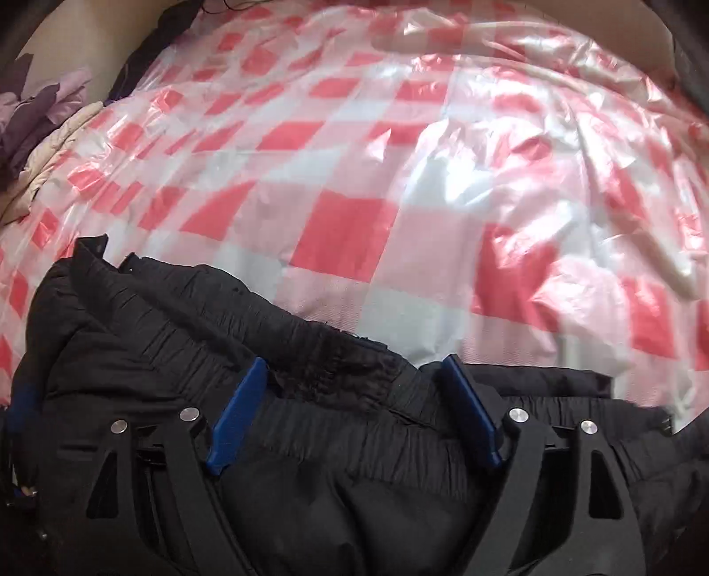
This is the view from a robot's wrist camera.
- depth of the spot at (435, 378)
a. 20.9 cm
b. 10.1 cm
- b
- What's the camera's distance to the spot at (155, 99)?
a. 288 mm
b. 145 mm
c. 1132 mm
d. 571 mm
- a
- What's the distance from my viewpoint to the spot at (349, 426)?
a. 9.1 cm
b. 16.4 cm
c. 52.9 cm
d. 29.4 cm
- a
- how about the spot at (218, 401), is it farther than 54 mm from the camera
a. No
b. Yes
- b
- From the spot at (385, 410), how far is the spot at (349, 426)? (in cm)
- 1.5 cm.
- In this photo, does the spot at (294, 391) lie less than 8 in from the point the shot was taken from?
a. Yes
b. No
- a
